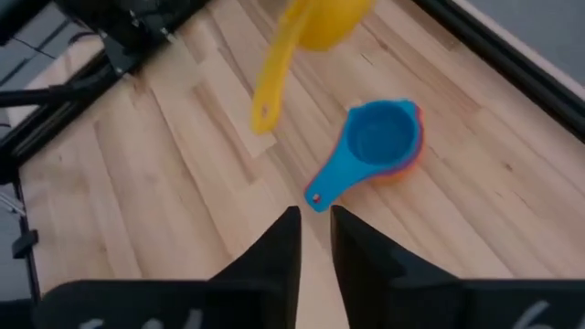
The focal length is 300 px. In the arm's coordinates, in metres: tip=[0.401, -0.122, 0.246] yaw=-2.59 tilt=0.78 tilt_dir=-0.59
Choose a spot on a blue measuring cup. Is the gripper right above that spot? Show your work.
Blue measuring cup: pixel (377, 151)
Where the gripper would land: (382, 251)
Offset right in the image ≈ 0.006 m
Offset up in the image ≈ 0.104 m
Image right, in the arm's axes = (cos(yaw), sin(yaw)) = (cos(-2.59), sin(-2.59)) = (-0.852, -0.524)
Image up, in the arm's axes = (-sin(yaw), cos(yaw)) = (0.524, -0.852)
Move = offset right × image right + offset up × image up = 0.006 × (-0.852, -0.524) + 0.104 × (0.524, -0.852) = (0.049, -0.092) m
Target = tip + move = (0.401, -0.122) + (0.049, -0.092) = (0.450, -0.214) m
Length of the move = √(0.049² + (-0.092)²) = 0.104 m
Lined up (within 0.02 m)? 0.104 ≥ 0.02, so no
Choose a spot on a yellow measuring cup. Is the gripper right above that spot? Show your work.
Yellow measuring cup: pixel (317, 21)
Where the gripper would land: (382, 251)
Offset right in the image ≈ -0.005 m
Offset up in the image ≈ 0.117 m
Image right, in the arm's axes = (cos(yaw), sin(yaw)) = (cos(-2.59), sin(-2.59)) = (-0.852, -0.524)
Image up, in the arm's axes = (-sin(yaw), cos(yaw)) = (0.524, -0.852)
Move = offset right × image right + offset up × image up = -0.005 × (-0.852, -0.524) + 0.117 × (0.524, -0.852) = (0.066, -0.097) m
Target = tip + move = (0.401, -0.122) + (0.066, -0.097) = (0.467, -0.219) m
Length of the move = √(0.066² + (-0.097)²) = 0.117 m
Lined up (within 0.02 m)? 0.117 ≥ 0.02, so no
